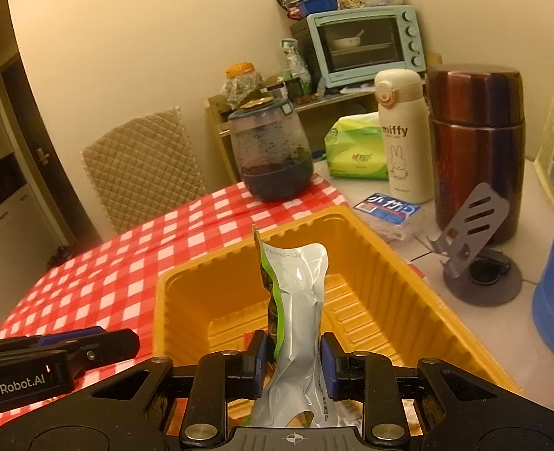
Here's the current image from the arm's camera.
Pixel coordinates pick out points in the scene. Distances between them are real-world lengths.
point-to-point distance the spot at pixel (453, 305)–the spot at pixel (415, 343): 8.2 cm
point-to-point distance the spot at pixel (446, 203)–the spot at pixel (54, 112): 153.3 cm
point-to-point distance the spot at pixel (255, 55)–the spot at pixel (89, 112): 76.1 cm
